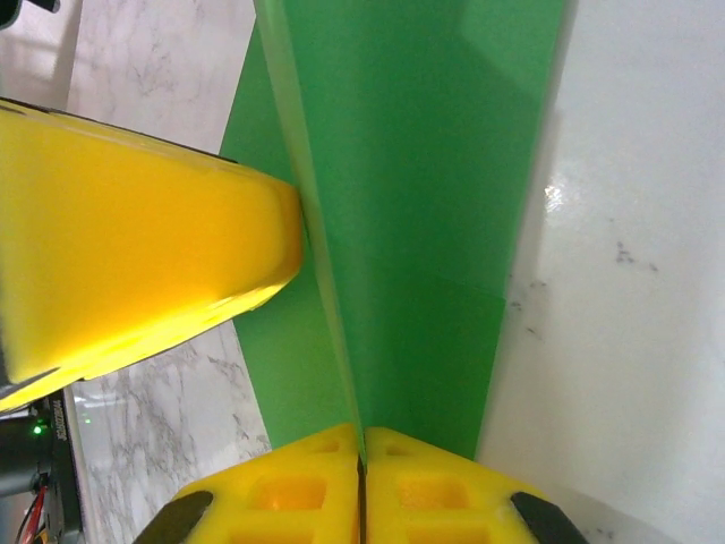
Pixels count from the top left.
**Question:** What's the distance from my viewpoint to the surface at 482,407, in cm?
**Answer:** Close to 8.4 cm.

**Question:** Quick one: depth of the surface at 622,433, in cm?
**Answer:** About 6.5 cm from the camera.

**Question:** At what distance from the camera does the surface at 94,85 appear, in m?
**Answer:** The camera is 0.358 m from the surface at 94,85.

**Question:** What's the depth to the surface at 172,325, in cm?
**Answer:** It's 6.3 cm away.

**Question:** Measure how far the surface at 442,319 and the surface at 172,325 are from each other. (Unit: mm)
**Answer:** Close to 52 mm.

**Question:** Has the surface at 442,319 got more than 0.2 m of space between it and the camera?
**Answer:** No.

